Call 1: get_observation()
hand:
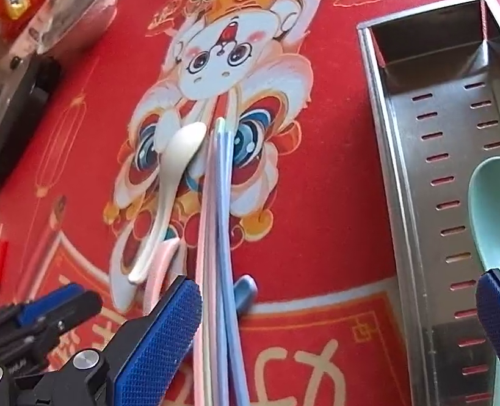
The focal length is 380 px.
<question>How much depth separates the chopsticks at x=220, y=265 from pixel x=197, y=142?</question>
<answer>0.06 m</answer>
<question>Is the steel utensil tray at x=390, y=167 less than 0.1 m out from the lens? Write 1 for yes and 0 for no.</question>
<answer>0</answer>
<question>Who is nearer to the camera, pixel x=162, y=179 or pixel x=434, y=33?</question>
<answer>pixel x=434, y=33</answer>
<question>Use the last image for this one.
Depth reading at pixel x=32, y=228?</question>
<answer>0.46 m</answer>
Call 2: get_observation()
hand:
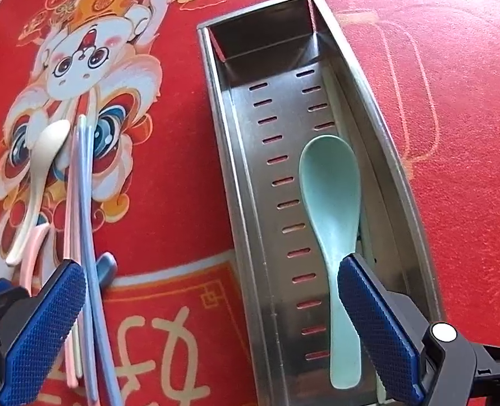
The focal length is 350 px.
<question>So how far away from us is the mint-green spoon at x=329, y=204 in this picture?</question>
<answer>0.20 m</answer>
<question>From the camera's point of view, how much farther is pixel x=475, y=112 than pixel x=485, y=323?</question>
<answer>0.04 m</answer>
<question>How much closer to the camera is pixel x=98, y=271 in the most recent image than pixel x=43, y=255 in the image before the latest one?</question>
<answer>0.19 m</answer>
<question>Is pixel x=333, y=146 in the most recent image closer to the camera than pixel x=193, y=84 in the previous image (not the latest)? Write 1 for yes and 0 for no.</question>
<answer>1</answer>
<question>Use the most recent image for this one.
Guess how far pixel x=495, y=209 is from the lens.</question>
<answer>0.19 m</answer>
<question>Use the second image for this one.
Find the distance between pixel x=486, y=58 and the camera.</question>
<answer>0.21 m</answer>
